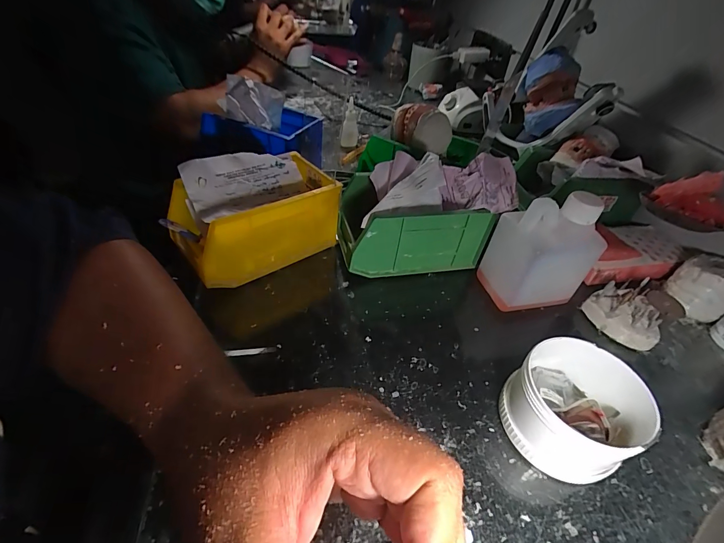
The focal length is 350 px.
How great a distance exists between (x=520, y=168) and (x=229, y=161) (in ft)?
1.379

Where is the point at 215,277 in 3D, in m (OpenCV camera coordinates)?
(-0.152, 0.006, 0.366)

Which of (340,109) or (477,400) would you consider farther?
(340,109)

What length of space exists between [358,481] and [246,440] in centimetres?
5.0

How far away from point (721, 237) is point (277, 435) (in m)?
0.598

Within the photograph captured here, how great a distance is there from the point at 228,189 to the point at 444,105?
56.3 cm

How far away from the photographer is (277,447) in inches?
5.58

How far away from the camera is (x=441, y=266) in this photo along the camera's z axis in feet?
1.419

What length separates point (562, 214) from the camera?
354mm

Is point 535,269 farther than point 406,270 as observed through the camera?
No

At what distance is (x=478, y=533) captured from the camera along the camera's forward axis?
243 mm

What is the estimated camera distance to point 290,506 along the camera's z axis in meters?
0.136

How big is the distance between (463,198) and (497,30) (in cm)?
88.1

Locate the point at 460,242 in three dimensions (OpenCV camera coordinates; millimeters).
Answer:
(116, -34, 414)

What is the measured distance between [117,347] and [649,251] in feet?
1.888

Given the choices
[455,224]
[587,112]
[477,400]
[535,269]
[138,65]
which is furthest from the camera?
[138,65]

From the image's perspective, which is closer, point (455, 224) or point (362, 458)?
point (362, 458)

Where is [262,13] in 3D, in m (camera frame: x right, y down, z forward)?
(-0.209, -0.541, 0.742)

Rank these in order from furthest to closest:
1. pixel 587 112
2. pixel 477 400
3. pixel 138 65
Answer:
pixel 138 65, pixel 587 112, pixel 477 400

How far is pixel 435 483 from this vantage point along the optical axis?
0.126 metres

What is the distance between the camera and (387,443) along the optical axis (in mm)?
135

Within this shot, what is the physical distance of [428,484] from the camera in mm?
126

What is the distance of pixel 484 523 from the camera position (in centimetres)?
24.7
